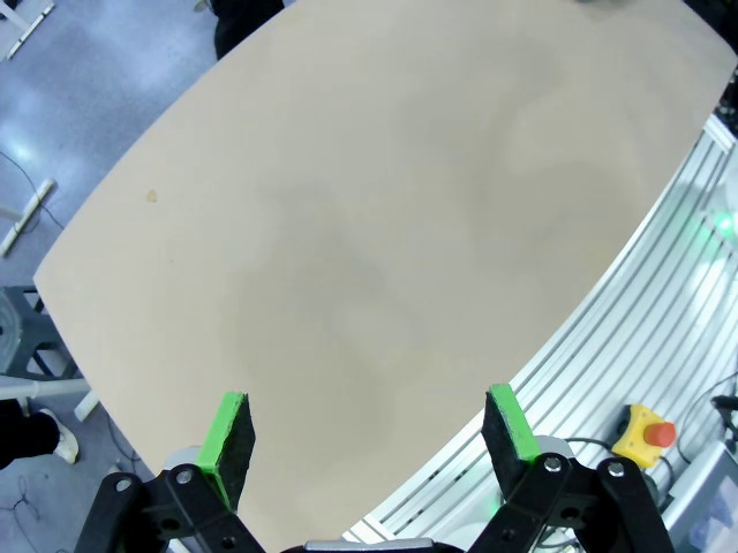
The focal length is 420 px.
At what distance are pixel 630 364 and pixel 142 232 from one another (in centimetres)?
75.8

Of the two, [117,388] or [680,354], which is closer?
[117,388]

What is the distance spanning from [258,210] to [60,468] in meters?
1.778

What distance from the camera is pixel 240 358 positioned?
483mm

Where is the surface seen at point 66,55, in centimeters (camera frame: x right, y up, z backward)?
(-175.5, 132.4, -170.2)

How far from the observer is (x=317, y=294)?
48.5 cm

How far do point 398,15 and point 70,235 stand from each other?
1.972 feet

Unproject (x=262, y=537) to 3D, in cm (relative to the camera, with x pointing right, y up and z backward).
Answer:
(-13.4, -32.1, -45.0)

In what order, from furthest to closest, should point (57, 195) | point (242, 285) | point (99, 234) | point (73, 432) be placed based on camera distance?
point (57, 195) → point (73, 432) → point (99, 234) → point (242, 285)

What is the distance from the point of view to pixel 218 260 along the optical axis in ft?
1.649

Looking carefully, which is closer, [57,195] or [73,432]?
[73,432]

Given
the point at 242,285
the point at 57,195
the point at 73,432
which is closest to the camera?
the point at 242,285

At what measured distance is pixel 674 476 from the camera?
52.9 cm

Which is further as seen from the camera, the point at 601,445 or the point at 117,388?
the point at 601,445

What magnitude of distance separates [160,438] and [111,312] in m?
0.187

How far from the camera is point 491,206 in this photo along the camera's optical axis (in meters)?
0.480

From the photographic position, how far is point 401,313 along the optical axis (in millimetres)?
473

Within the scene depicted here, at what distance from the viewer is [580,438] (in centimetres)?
55.7

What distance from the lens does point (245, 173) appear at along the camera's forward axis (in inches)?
20.29

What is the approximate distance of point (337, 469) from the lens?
455 mm

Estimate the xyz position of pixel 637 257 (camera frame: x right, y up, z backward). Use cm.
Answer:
(44.0, 4.3, -58.7)

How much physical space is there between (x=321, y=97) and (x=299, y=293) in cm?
26.3

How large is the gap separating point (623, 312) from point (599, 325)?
0.050 metres
